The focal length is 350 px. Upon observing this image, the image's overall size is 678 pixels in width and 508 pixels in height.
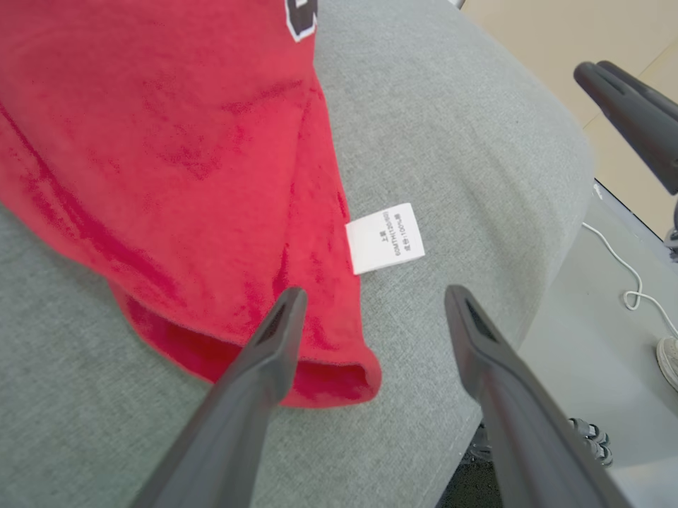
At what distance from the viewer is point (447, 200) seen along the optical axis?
0.239m

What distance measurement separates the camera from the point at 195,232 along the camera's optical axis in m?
0.139

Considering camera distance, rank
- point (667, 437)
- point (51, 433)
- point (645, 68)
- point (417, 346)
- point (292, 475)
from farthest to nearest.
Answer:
1. point (645, 68)
2. point (667, 437)
3. point (417, 346)
4. point (292, 475)
5. point (51, 433)

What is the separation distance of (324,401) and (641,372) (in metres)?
0.927

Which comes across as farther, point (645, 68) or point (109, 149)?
point (645, 68)

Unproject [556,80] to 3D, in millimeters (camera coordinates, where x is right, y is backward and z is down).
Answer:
(660, -977, -529)

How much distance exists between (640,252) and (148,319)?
4.316 ft

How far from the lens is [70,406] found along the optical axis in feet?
0.351

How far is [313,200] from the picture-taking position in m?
0.170

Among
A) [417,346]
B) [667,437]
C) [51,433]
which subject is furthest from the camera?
[667,437]

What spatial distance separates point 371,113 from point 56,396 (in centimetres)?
23.4

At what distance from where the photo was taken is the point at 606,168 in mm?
1038

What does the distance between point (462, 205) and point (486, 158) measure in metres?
0.081

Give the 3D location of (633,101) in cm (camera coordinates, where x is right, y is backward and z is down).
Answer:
(14.0, -14.8, -7.3)

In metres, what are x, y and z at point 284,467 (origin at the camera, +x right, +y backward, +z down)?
(-0.020, -0.132, 0.080)

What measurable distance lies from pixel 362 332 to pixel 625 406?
813 mm

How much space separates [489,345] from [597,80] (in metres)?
0.163

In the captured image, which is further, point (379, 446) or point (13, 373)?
point (379, 446)

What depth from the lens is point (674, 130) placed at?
0.140 m

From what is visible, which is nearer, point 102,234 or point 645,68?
point 102,234

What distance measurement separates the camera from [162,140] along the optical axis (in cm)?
14.6

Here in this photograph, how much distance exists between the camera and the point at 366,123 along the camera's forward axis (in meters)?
0.245

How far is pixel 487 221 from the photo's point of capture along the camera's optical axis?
9.72 inches
